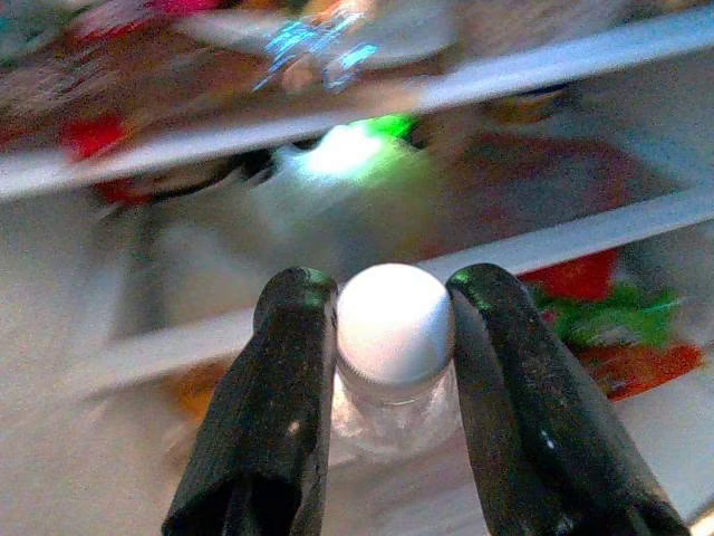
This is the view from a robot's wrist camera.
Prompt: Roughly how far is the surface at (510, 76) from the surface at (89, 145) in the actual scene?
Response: 8.2 in

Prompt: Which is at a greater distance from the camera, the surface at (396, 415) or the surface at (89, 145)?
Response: The surface at (89, 145)

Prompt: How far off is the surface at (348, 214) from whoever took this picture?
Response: 18.6 in

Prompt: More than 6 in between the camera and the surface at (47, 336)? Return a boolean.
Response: True

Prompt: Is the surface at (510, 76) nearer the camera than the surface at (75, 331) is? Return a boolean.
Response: True

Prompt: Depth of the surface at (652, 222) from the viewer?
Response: 13.8 in

